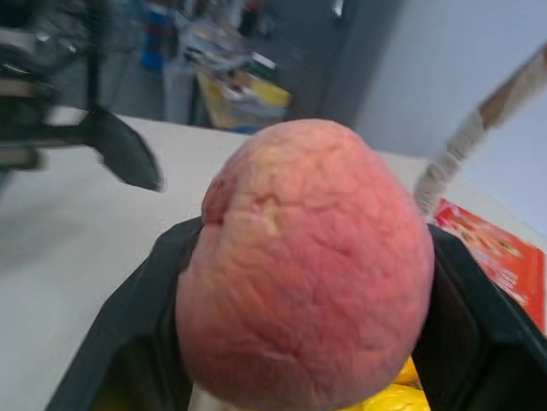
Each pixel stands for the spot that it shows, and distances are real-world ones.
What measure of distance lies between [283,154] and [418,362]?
0.163 ft

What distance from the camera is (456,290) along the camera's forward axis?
0.201 feet

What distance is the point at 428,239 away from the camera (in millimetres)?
67

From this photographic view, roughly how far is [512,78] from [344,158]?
111 mm

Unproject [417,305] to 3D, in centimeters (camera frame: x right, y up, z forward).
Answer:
(2.5, -1.7, 6.1)

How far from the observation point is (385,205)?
6.2 cm

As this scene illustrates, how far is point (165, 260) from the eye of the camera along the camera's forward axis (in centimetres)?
6.7

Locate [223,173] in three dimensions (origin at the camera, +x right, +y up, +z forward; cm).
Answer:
(-1.0, 0.7, 7.3)

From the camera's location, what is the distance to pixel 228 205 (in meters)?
0.065

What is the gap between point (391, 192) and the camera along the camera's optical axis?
0.064 m

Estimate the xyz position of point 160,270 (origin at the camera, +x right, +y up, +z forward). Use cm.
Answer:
(-2.1, -1.2, 6.5)

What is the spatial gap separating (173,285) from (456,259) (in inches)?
2.12

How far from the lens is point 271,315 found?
54 mm

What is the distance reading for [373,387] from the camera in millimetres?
60

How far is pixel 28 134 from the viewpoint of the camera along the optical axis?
16.8 cm

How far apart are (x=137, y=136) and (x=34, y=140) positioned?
48 millimetres
